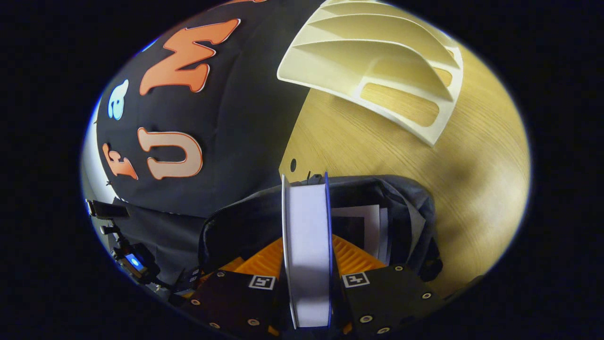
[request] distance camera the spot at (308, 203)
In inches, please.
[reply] Approximately 4.8 in.
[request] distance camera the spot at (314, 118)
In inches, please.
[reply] Approximately 17.8 in.
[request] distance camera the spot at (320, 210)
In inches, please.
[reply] Approximately 4.6 in.
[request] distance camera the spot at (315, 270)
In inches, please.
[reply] Approximately 3.7 in.
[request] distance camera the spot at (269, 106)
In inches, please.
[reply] Approximately 19.4 in.
